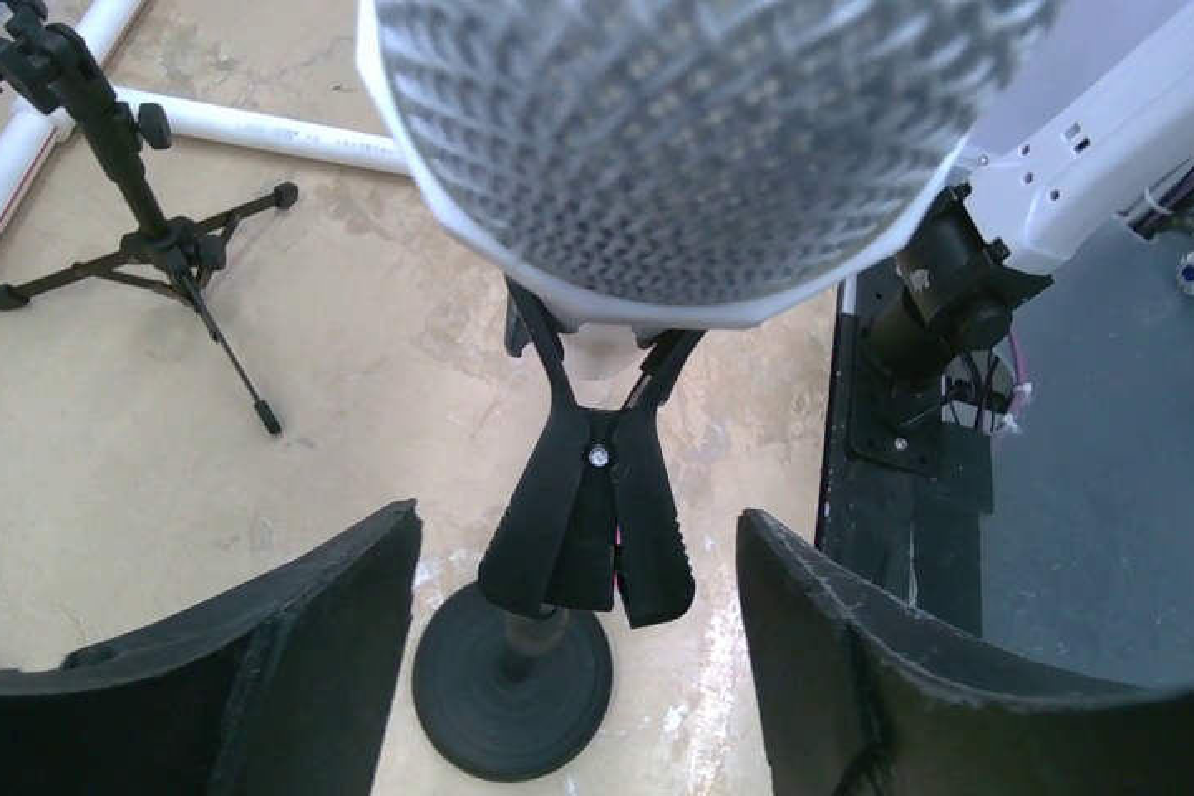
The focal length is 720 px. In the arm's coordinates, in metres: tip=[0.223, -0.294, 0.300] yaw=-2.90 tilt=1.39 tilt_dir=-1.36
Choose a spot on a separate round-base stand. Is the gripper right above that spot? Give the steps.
Separate round-base stand: pixel (509, 679)
Going straight down, the gripper lands at: (517, 710)
Gap right in the image ≈ -0.005 m
Gap up in the image ≈ 0.015 m
Image right, in the arm's axes = (cos(yaw), sin(yaw)) = (cos(-2.90), sin(-2.90)) = (-0.971, -0.239)
Image up, in the arm's axes = (-sin(yaw), cos(yaw)) = (0.239, -0.971)
Move = gap right * image right + gap up * image up = -0.005 * (-0.971, -0.239) + 0.015 * (0.239, -0.971) = (0.008, -0.013) m
New position = tip + move = (0.223, -0.294) + (0.008, -0.013) = (0.231, -0.307) m
Length of the move = sqrt(0.008^2 + (-0.013)^2) = 0.015 m
Lined up (within 0.02 m)? 0.015 < 0.02, so yes
